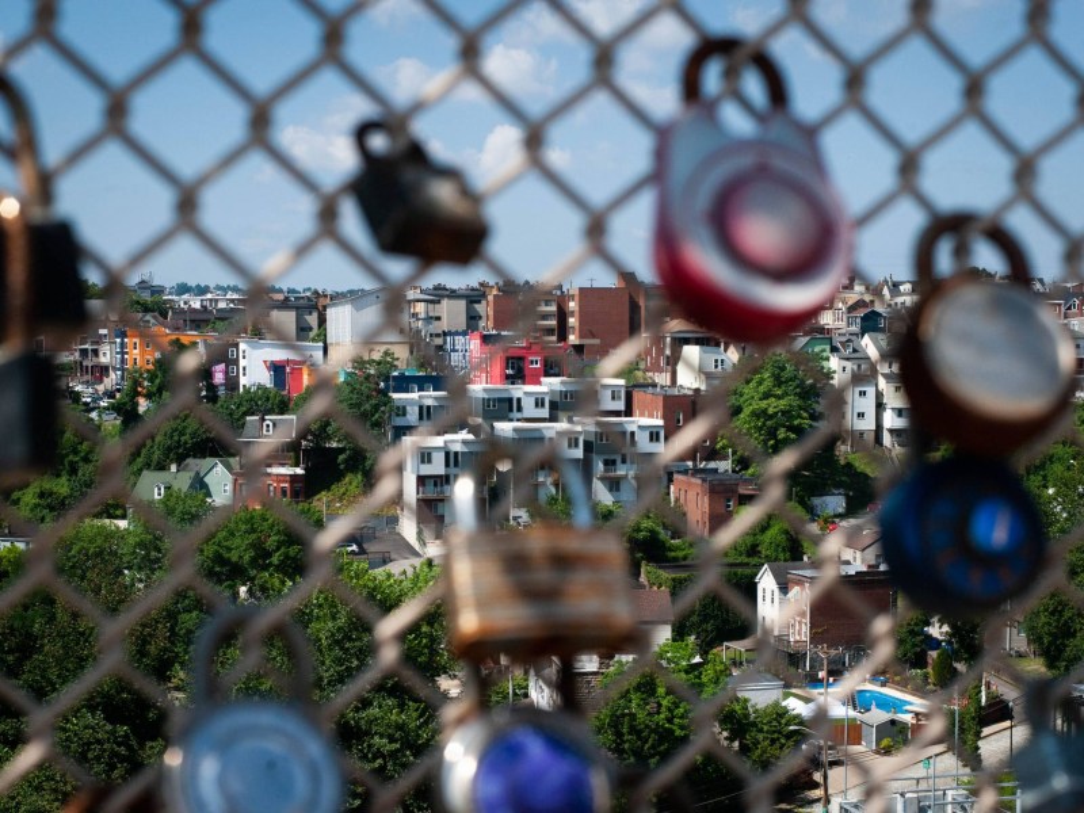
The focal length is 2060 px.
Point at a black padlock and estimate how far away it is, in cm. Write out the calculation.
Position in the image: (984, 352)
Edge pixels: (951, 214), (1008, 453)
Apparent size = √((1008 - 951)² + (453 - 214)²) = 246 px
Real size ≈ 7.1 cm
Distance from the camera = focal length × real size / apparent size = 2060 × 7.1 / 246 = 59.5 cm
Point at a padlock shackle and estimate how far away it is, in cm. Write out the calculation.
Position in the image: (240, 622)
Edge pixels: (195, 644), (312, 659)
Apparent size = √((312 - 195)² + (659 - 644)²) = 118 px
Real size ≈ 3.2 cm
Distance from the camera = focal length × real size / apparent size = 2060 × 3.2 / 118 = 55.9 cm
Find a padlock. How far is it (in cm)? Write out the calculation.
Position in the image: (747, 214)
Edge pixels: (709, 41), (768, 339)
Apparent size = √((768 - 709)² + (339 - 41)²) = 304 px
Real size ≈ 8.4 cm
Distance from the camera = focal length × real size / apparent size = 2060 × 8.4 / 304 = 56.9 cm
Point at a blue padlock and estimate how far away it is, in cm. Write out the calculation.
Position in the image: (962, 535)
Edge pixels: (882, 510), (1041, 563)
Apparent size = √((1041 - 882)² + (563 - 510)²) = 168 px
Real size ≈ 4.9 cm
Distance from the camera = focal length × real size / apparent size = 2060 × 4.9 / 168 = 60.1 cm
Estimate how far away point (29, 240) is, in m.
0.518
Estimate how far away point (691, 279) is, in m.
0.558
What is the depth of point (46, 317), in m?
0.523
